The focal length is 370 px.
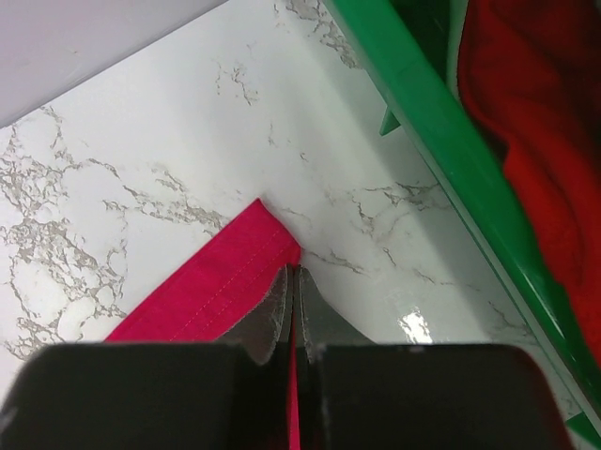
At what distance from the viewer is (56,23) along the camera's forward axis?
0.451 feet

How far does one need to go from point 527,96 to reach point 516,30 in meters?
0.025

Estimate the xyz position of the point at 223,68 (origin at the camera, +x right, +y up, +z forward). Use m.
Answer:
(-0.033, 0.069, 0.161)

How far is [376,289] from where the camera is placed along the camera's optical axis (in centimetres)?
15.0

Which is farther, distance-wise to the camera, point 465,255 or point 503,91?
point 465,255

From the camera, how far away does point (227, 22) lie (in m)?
0.162

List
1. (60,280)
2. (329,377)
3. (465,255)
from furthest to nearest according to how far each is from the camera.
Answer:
1. (60,280)
2. (465,255)
3. (329,377)

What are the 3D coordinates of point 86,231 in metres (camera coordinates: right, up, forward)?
(-0.097, -0.002, 0.167)

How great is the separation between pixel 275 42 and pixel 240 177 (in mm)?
61

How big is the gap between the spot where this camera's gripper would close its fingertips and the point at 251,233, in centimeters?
2.6

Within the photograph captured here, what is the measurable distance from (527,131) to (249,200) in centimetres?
10.4

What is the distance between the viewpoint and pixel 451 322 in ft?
0.479

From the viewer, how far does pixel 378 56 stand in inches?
3.65

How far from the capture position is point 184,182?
6.37 inches

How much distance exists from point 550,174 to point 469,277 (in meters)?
0.074

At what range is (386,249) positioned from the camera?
15.0 centimetres

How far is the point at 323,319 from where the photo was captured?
9.3 centimetres

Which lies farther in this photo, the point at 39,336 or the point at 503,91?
the point at 39,336

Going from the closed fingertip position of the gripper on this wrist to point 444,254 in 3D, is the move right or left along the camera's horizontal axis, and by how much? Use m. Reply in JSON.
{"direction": "right", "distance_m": 0.060}

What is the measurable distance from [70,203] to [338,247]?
0.408 ft

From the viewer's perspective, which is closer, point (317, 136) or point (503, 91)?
point (503, 91)

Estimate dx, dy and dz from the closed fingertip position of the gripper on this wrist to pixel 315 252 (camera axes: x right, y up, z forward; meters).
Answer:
(0.009, 0.010, 0.005)

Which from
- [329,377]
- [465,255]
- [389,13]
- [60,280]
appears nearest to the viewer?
[329,377]

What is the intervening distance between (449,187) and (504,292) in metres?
0.074

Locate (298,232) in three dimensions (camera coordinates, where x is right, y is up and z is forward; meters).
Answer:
(0.000, -0.003, 0.155)

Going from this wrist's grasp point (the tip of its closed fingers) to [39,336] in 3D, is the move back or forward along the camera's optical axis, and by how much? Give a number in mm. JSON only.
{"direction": "forward", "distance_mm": 19}

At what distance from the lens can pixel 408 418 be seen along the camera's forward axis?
0.030 meters
